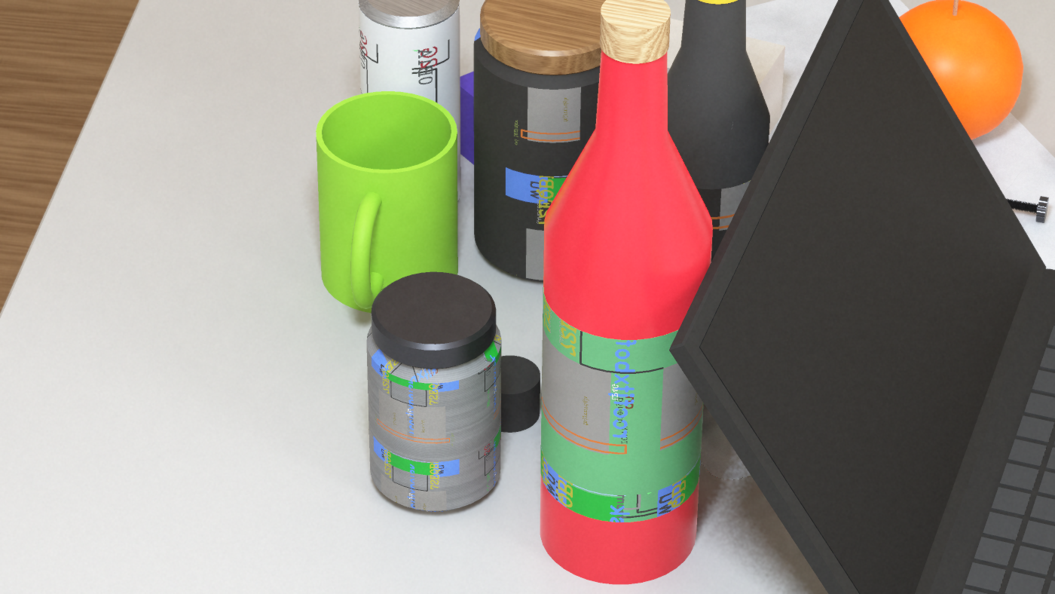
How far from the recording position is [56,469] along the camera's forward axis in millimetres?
1651

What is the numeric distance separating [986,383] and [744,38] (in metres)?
0.22

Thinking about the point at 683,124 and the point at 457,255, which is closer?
the point at 683,124

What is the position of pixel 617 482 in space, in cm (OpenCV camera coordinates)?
(4.2, 8.6, 154.8)

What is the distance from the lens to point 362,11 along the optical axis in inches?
68.47

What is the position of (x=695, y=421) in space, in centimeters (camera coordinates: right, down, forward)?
(7.8, 5.8, 155.3)

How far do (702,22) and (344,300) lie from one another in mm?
271

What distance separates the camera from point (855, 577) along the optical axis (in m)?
1.51

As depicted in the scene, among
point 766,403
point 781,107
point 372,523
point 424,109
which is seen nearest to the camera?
point 766,403

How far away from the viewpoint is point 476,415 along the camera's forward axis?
1592 millimetres

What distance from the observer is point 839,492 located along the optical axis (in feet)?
5.00

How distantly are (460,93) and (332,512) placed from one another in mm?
272

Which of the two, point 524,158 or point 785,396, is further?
point 524,158

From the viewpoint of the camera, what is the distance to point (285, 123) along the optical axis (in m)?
1.88

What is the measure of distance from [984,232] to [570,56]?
0.23 metres

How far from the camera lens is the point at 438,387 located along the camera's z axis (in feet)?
5.16

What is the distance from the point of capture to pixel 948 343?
65.00 inches
